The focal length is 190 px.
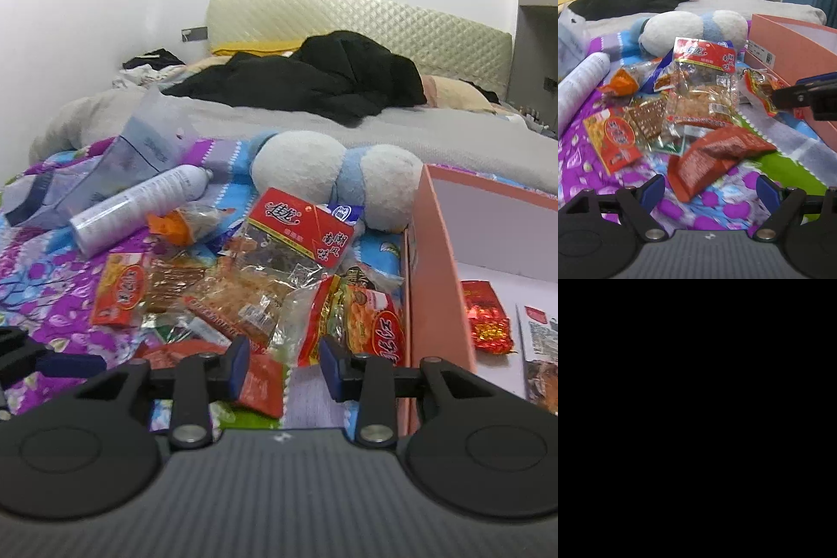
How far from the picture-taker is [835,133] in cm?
20.1

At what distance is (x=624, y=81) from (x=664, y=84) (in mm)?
67

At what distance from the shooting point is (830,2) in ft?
4.665

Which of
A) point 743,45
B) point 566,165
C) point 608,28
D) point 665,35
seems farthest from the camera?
point 608,28

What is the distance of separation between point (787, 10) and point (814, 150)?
873 mm

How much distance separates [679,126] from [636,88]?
3.65 inches

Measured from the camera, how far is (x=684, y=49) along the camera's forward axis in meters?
0.270

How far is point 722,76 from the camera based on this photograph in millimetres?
280

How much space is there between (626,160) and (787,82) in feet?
0.863

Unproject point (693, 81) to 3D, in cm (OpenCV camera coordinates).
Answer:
(-0.6, -8.5, 26.7)

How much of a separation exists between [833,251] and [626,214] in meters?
0.081

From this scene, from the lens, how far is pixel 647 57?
1.201ft

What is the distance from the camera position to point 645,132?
21.7cm

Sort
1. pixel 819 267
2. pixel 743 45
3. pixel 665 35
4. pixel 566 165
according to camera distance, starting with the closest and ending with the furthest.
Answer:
1. pixel 819 267
2. pixel 566 165
3. pixel 665 35
4. pixel 743 45

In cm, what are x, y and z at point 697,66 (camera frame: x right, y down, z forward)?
(-0.1, -11.0, 27.0)

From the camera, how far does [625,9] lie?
489 millimetres

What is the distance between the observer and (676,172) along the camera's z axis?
181 mm

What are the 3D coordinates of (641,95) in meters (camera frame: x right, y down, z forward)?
(-0.086, -0.065, 0.273)

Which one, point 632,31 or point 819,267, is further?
point 632,31

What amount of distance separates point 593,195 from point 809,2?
6.611 feet

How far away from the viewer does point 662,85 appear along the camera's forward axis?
0.287 metres

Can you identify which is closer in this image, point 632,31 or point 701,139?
point 701,139

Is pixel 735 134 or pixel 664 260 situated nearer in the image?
pixel 664 260
